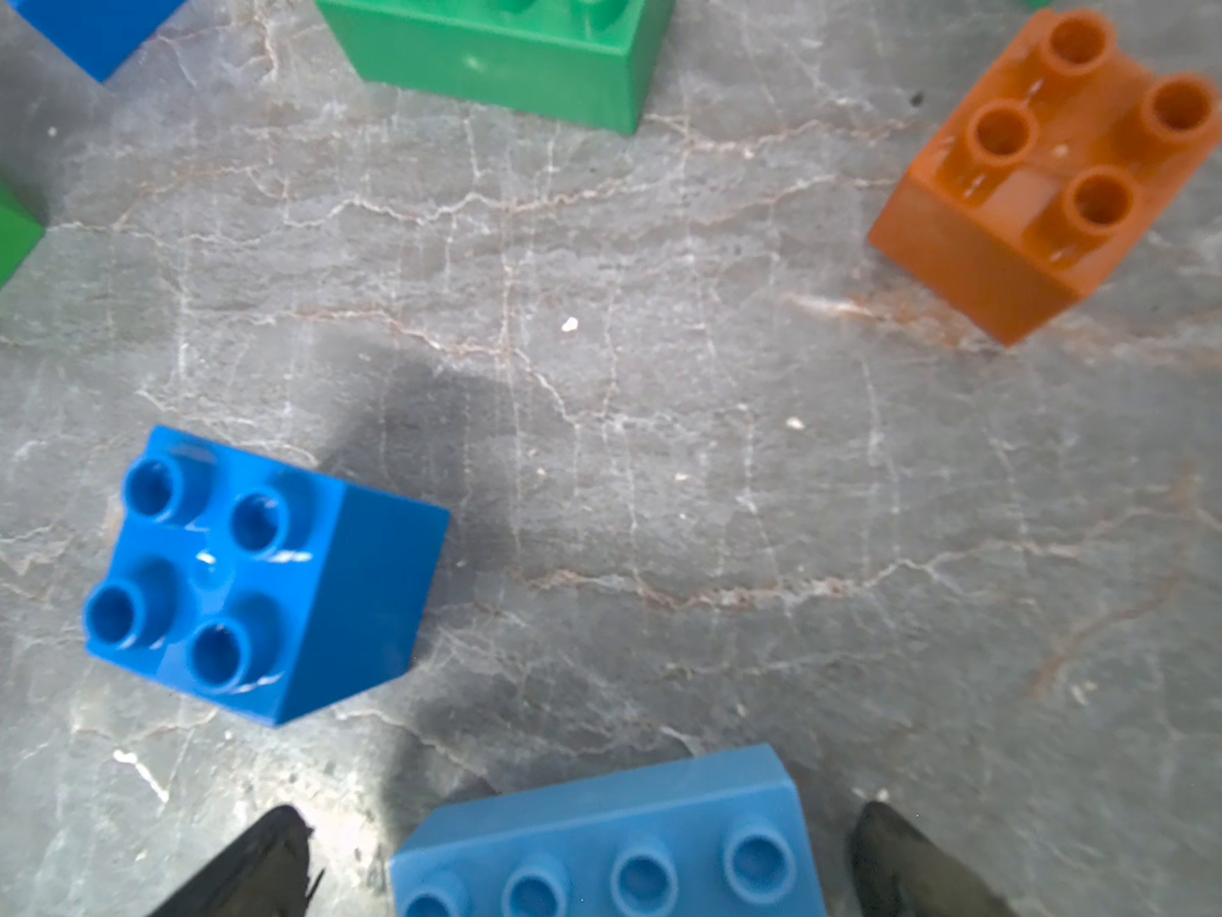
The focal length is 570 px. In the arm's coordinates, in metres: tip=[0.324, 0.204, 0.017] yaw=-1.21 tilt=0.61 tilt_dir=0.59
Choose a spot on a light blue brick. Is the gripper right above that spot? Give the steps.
Light blue brick: pixel (622, 896)
Spot straight below the gripper: (584, 831)
Error right in the image ≈ 0.007 m
Error up in the image ≈ -0.003 m
Image right, in the arm's axes = (cos(yaw), sin(yaw)) = (cos(-1.21), sin(-1.21)) = (0.353, -0.936)
Image up, in the arm's axes = (-sin(yaw), cos(yaw)) = (0.936, 0.353)
Move = error right × image right + error up × image up = 0.007 × (0.353, -0.936) + (-0.003) × (0.936, 0.353) = (0.000, -0.008) m
New position = tip + move = (0.324, 0.204) + (0.000, -0.008) = (0.324, 0.196) m
Distance to move = √(0.000² + (-0.008)²) = 0.008 m
Lined up (within 0.02 m)? 0.008 < 0.02, so yes
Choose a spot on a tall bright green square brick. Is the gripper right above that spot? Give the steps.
Tall bright green square brick: pixel (555, 58)
Spot straight below the gripper: (584, 831)
Error right in the image ≈ -0.004 m
Error up in the image ≈ 0.125 m
Image right, in the arm's axes = (cos(yaw), sin(yaw)) = (cos(-1.21), sin(-1.21)) = (0.353, -0.936)
Image up, in the arm's axes = (-sin(yaw), cos(yaw)) = (0.936, 0.353)
Move = error right × image right + error up × image up = -0.004 × (0.353, -0.936) + 0.125 × (0.936, 0.353) = (0.116, 0.048) m
New position = tip + move = (0.324, 0.204) + (0.116, 0.048) = (0.440, 0.252) m
Distance to move = √(0.116² + 0.048²) = 0.126 m
Lined up (within 0.02 m)? 0.126 ≥ 0.02, so no
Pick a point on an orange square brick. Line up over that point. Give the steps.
Orange square brick: pixel (1074, 139)
Spot straight below the gripper: (584, 831)
Error right in the image ≈ 0.076 m
Error up in the image ≈ 0.101 m
Image right, in the arm's axes = (cos(yaw), sin(yaw)) = (cos(-1.21), sin(-1.21)) = (0.353, -0.936)
Image up, in the arm's axes = (-sin(yaw), cos(yaw)) = (0.936, 0.353)
Move = error right × image right + error up × image up = 0.076 × (0.353, -0.936) + 0.101 × (0.936, 0.353) = (0.121, -0.035) m
New position = tip + move = (0.324, 0.204) + (0.121, -0.035) = (0.445, 0.169) m
Distance to move = √(0.121² + (-0.035)²) = 0.126 m
Lined up before the move (within 0.02 m)? 0.126 ≥ 0.02, so no
